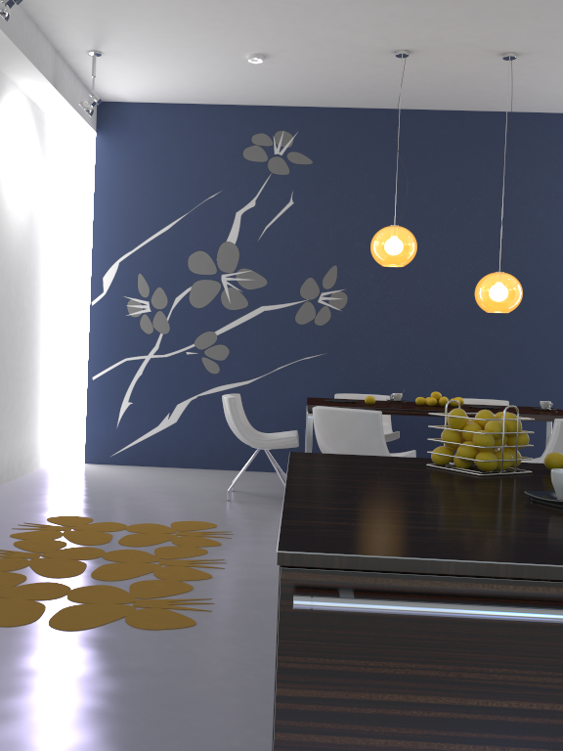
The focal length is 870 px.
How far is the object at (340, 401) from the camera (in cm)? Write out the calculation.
Edge pixels: (325, 401), (361, 400)
True size ≈ 27.9 cm
Apparent size = √((361 − 325)² + (401 − 400)²) = 36 px
Depth = focal length × true size ÷ apparent size = 870 × 27.9 ÷ 36 = 674.2 cm
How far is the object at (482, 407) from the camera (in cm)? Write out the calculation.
Edge pixels: (465, 406), (505, 407)
True size ≈ 30.9 cm
Apparent size = √((505 − 465)² + (407 − 406)²) = 40 px
Depth = focal length × true size ÷ apparent size = 870 × 30.9 ÷ 40 = 672.1 cm
